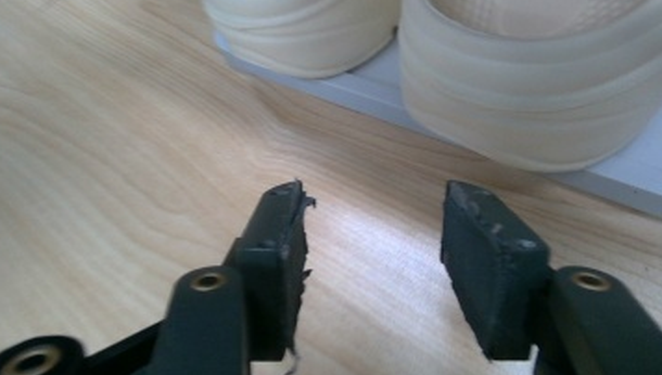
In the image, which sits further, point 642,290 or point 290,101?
point 290,101

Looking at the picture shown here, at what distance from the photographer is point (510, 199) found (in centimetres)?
14.5

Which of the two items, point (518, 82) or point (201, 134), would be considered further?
point (201, 134)

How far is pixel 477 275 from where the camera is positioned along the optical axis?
0.080m

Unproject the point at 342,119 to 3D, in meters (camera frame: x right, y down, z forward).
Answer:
(0.005, -0.031, 0.184)

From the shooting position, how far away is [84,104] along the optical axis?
9.54 inches

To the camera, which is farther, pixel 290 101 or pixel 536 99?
pixel 290 101

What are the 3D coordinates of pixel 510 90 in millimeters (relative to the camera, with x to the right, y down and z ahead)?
(47, -26, 105)

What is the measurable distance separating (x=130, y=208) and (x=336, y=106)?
0.109m

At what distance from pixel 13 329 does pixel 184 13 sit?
0.196 meters

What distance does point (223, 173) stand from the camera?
7.41 inches

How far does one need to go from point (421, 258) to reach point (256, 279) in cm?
8.5

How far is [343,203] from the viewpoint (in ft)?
0.536

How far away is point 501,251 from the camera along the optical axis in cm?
7.0

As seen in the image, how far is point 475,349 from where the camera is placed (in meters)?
0.126

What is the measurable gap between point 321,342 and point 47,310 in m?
0.128

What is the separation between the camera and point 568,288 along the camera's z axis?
0.211 feet

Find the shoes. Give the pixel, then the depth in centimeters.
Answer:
(551, 73), 9.8 centimeters
